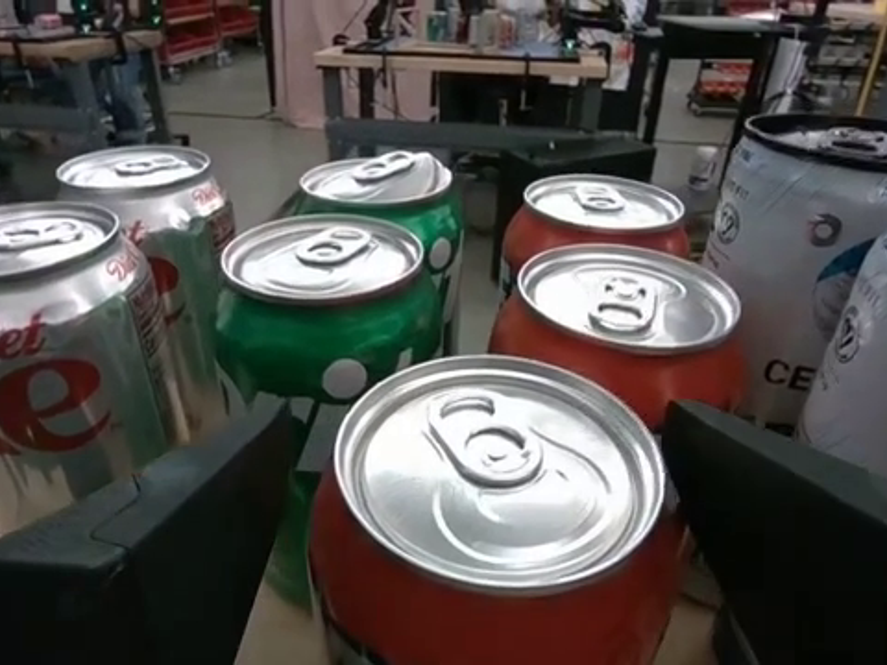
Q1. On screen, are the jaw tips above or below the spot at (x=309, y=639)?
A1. above

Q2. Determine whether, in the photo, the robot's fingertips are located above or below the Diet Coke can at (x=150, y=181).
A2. below

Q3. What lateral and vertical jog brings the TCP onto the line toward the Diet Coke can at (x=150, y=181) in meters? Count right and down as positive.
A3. [-0.113, -0.029]

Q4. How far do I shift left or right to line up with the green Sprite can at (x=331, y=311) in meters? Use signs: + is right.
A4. -0.036

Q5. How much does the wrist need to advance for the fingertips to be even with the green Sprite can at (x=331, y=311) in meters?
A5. 0.041

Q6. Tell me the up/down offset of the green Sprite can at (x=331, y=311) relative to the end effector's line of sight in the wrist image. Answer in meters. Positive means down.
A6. -0.008

